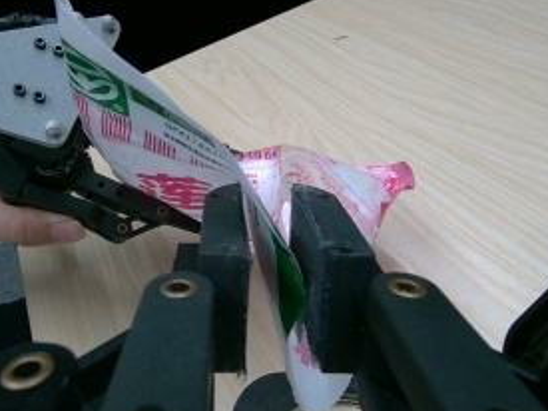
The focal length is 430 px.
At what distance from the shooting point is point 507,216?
0.947 feet

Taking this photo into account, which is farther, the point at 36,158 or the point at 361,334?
the point at 36,158

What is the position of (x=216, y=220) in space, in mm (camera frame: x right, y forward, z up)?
(-12, 87, -3)

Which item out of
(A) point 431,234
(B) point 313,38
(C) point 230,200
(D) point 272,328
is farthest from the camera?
(B) point 313,38

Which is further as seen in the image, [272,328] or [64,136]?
[272,328]

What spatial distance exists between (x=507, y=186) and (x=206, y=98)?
273 millimetres

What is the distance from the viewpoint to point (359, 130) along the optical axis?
365mm

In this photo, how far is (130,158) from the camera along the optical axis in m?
0.132

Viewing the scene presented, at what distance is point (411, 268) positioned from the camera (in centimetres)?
27.2

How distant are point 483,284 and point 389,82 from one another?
21.5 cm

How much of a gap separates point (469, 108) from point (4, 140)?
0.336 m

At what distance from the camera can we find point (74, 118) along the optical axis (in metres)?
0.150

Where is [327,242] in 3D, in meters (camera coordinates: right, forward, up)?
(0.009, 0.078, -0.006)

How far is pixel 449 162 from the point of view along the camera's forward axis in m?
0.328

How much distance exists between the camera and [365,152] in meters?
0.347

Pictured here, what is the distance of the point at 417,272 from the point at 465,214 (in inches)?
2.22

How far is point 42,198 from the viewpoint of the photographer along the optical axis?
192 mm
